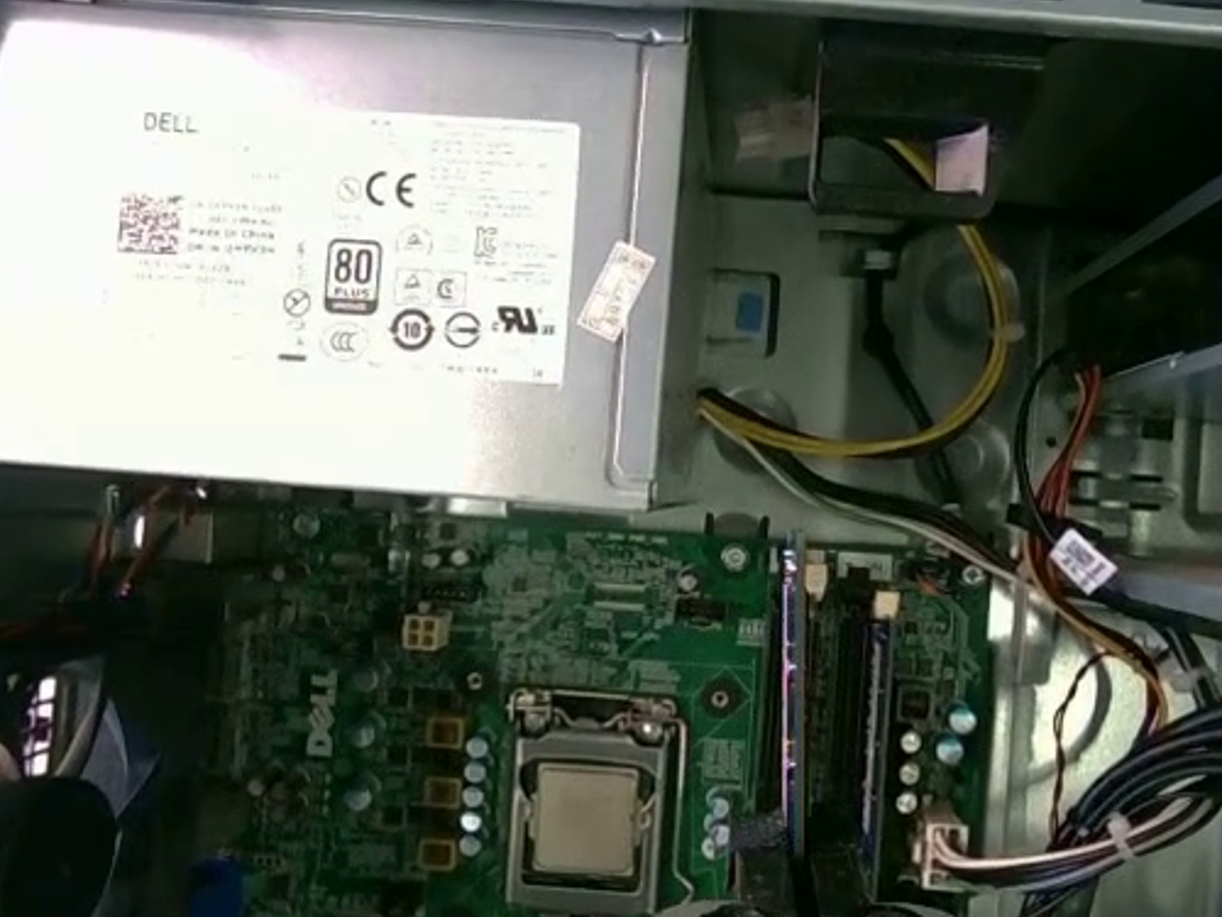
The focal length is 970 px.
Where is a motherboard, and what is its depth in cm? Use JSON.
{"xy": [487, 727], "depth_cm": 29.4}
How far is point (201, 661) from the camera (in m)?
0.241
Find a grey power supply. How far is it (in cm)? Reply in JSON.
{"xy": [304, 243], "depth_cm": 15.6}
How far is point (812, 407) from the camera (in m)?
0.306
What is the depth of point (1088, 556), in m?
0.212
